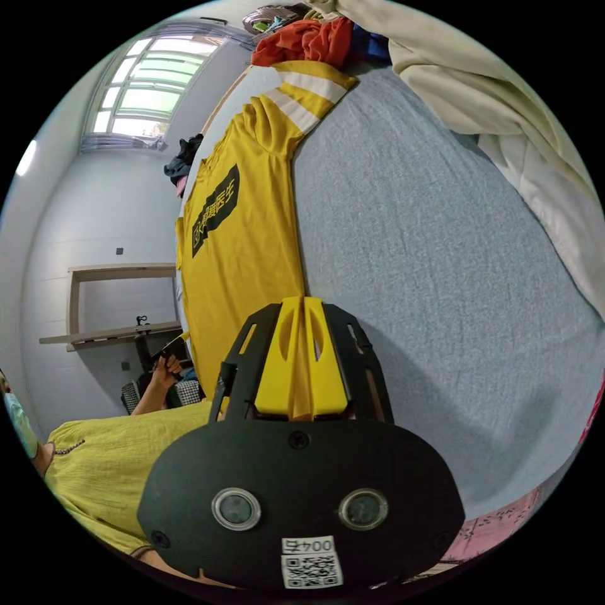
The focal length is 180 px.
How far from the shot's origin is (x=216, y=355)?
40.0 cm

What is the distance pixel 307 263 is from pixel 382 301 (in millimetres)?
92

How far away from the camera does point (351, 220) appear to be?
15.1 centimetres

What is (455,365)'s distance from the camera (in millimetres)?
102

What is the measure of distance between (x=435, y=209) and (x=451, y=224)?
0.018m

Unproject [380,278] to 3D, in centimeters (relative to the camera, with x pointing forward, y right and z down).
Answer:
(14.0, 6.6, -2.5)

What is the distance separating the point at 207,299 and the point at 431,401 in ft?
1.548

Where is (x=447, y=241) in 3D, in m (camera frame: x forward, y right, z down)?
(0.100, 0.109, -0.050)

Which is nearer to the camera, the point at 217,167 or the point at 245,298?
the point at 245,298

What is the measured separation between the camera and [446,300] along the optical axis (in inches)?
4.20

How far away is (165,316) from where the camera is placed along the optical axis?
2598 mm

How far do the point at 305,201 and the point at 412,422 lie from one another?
0.260m

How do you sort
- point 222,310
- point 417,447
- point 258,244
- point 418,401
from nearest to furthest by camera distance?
point 417,447, point 418,401, point 258,244, point 222,310

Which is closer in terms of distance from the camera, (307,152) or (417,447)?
(417,447)

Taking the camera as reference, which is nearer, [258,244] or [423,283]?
[423,283]

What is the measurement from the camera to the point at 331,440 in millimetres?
45

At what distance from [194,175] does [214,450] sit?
894 mm

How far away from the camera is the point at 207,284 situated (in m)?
0.398

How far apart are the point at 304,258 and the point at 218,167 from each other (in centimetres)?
42.6

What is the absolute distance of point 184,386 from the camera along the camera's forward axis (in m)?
1.218

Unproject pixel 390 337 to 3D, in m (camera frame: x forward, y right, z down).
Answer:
(0.139, 0.075, 0.025)

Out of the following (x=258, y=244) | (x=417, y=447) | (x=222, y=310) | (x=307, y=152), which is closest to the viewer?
(x=417, y=447)

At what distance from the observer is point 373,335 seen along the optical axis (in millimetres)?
149
